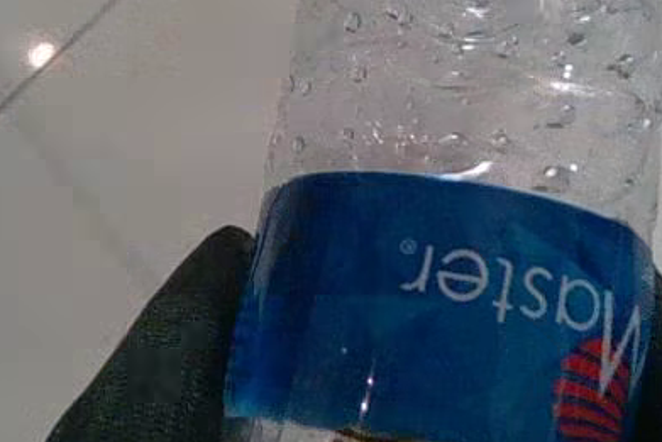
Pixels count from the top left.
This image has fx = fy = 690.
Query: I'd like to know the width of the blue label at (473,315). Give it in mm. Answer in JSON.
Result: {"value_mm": 25}
